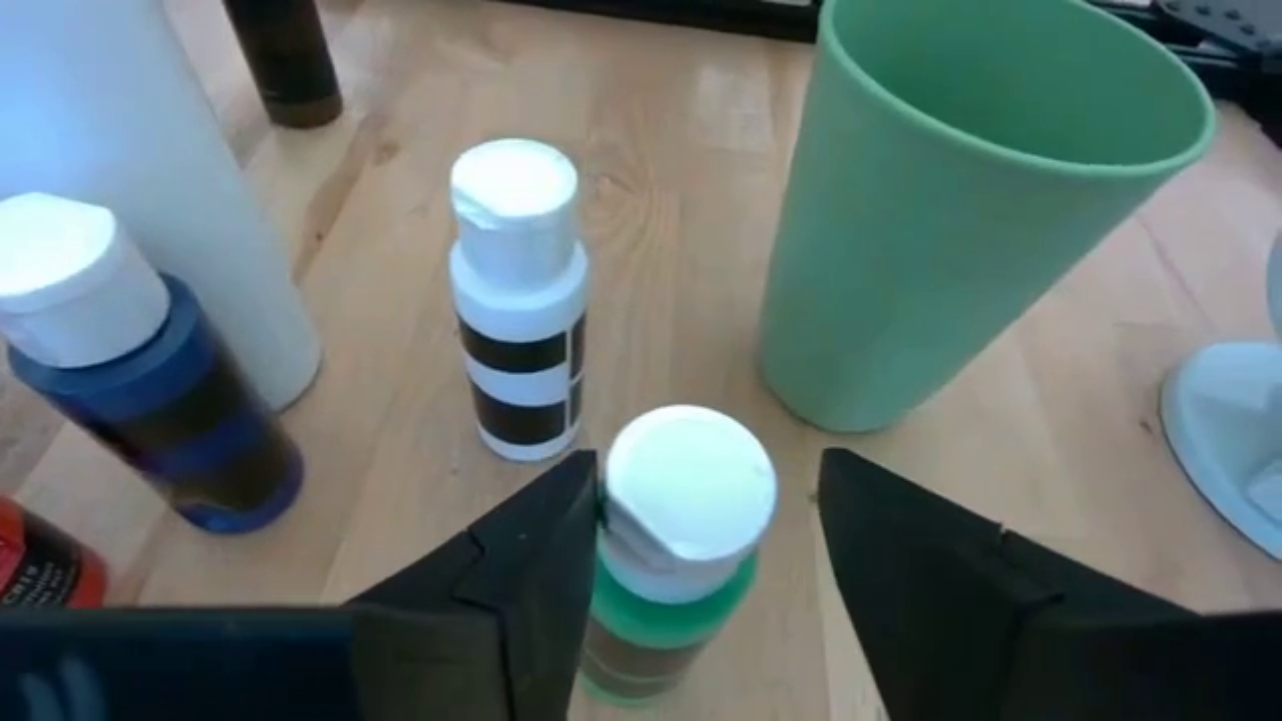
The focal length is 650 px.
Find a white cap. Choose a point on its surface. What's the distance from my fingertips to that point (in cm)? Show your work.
Where the fingertips would meet: pixel (706, 478), depth ≈ 10.9 cm
White cap: pixel (83, 289), depth ≈ 11.4 cm
Forward = object depth - fingertip depth = 11.4 - 10.9 = 0.5 cm
Right of the fingertips ≈ -11.0 cm
Down from the fingertips ≈ -3.2 cm
Total distance = √(forward² + right² + down²) = √(0.5² + (-11.0)² + (-3.2)²) = 11.5 cm
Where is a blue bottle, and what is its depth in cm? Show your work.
Pixel: (117, 351)
Edge pixels: (77, 423), (196, 301)
Apparent size = √((196 - 77)² + (423 - 301)²) = 170 px
Actual size ≈ 3.4 cm
Depth = focal length · actual size / apparent size = 650 · 3.4 / 170 = 13.0 cm
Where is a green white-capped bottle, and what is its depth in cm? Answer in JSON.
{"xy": [692, 489], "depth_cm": 9.4}
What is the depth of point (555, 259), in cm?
14.5
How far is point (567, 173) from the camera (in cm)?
14.0
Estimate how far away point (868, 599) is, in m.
0.088
